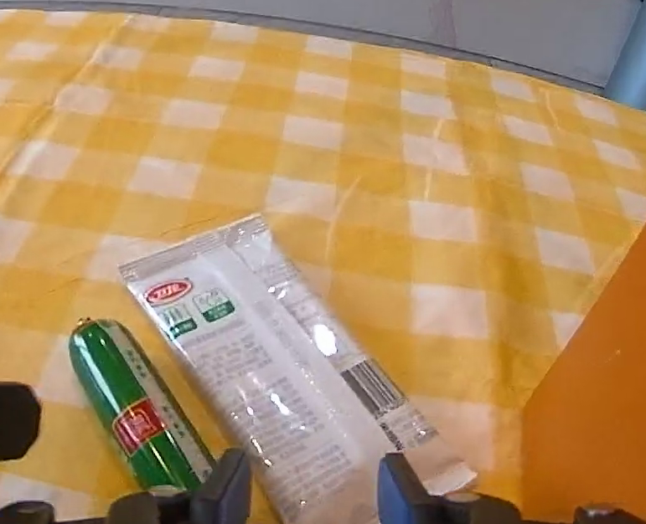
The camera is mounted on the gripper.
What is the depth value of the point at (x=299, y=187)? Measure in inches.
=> 11.5 in
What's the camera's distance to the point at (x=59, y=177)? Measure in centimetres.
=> 27.4 cm
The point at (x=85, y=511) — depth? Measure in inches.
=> 6.6 in
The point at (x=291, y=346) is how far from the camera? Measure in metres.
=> 0.212 m
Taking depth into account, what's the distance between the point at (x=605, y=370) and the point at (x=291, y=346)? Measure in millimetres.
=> 103 mm
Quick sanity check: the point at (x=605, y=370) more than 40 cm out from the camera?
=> No
